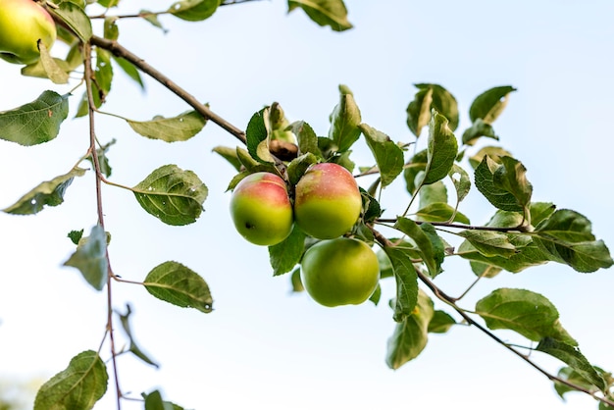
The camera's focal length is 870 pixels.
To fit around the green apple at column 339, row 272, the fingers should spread 6.4 cm.
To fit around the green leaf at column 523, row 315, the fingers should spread 3.9 cm.
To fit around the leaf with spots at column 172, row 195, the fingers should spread 4.9 cm.
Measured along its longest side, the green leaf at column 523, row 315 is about 9.9 cm.
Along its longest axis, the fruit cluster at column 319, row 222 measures 13.1 cm.
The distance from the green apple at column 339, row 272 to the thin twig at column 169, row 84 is 25.5 cm.
